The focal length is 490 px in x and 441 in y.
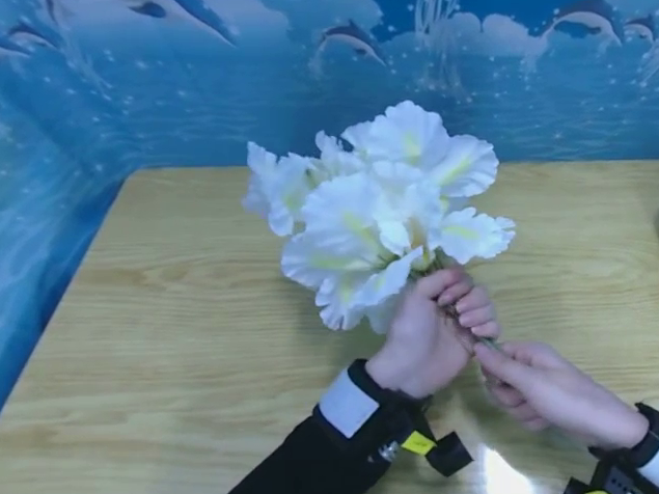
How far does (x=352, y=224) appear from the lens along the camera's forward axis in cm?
35.8

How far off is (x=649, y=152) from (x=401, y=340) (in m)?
0.496

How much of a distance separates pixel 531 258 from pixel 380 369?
284 mm

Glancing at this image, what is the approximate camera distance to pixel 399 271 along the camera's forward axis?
1.107ft

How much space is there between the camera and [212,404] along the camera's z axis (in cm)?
50.6

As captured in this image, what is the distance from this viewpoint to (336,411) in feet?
1.116

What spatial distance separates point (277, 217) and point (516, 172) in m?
0.395

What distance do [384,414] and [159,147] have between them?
51.3 cm

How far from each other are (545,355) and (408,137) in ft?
0.689

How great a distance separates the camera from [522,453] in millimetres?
404

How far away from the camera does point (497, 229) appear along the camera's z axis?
15.00 inches

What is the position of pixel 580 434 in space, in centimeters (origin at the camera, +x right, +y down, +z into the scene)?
(17.1, 14.7, 30.9)

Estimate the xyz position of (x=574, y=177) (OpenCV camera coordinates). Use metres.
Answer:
(0.317, -0.104, 0.599)

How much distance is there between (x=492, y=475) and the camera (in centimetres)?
39.6

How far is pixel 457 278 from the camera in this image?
14.89 inches

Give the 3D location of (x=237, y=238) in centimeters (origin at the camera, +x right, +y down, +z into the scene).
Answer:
(-10.5, -1.1, 64.3)

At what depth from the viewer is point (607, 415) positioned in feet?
0.965
